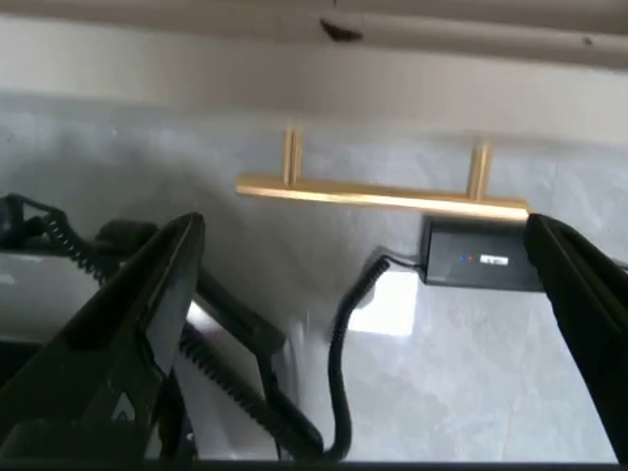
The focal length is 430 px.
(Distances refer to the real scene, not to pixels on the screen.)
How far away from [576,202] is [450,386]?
36.5 centimetres

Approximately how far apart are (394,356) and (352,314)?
0.341ft

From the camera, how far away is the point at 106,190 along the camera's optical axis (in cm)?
68.4

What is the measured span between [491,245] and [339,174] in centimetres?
25.5

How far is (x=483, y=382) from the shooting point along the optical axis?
0.708 meters

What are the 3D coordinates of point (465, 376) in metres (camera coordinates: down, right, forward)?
(0.239, 0.256, 0.708)

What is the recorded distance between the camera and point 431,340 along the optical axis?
693 mm

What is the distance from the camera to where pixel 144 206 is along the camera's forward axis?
682 millimetres

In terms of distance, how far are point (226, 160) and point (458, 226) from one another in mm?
368

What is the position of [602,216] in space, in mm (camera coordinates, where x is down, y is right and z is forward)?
(-30, 457, 648)

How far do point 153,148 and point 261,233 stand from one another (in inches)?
8.28

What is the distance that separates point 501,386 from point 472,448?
0.445 feet

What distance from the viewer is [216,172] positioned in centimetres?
66.9

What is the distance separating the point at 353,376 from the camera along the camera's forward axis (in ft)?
2.363

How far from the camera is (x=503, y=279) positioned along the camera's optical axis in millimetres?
633

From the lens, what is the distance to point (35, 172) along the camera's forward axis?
68.9 cm

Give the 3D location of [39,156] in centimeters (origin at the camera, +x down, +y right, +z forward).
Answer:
(-12.5, -43.1, 68.9)

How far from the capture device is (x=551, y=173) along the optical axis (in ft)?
2.142
